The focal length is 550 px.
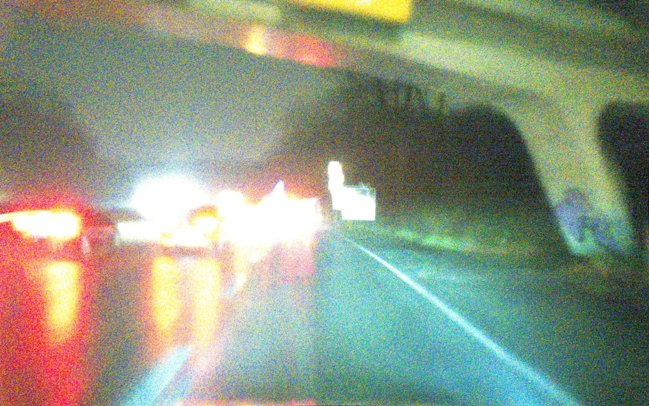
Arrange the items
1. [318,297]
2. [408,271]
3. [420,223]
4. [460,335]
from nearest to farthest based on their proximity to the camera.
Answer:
[460,335]
[318,297]
[408,271]
[420,223]

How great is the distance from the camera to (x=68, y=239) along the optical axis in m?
14.5

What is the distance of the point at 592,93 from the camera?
1662 cm

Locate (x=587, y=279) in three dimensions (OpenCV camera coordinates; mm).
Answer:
(6085, 1787, 12889)

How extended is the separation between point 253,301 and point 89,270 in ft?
19.9

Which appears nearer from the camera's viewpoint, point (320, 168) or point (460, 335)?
point (460, 335)

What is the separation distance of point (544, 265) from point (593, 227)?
10.9 feet

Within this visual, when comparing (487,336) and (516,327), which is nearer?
(487,336)

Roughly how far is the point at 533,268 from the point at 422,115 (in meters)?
30.9

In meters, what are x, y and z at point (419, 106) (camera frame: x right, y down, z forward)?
(7.20, -7.07, 43.64)

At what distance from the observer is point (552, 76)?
632 inches

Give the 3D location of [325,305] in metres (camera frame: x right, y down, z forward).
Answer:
(-0.06, 1.48, 8.01)

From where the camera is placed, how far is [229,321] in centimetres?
710

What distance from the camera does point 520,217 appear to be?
69.0 ft

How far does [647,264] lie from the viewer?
13495 mm

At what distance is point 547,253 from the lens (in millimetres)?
19890

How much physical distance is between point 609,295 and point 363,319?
655cm

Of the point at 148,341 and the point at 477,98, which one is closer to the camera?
the point at 148,341

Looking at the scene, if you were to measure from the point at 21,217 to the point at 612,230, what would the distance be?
16981mm

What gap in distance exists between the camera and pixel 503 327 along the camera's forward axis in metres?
6.96

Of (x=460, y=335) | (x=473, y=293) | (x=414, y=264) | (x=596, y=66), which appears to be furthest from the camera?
(x=596, y=66)

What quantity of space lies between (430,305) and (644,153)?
76.5 ft

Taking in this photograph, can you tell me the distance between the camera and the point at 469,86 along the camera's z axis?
16186mm
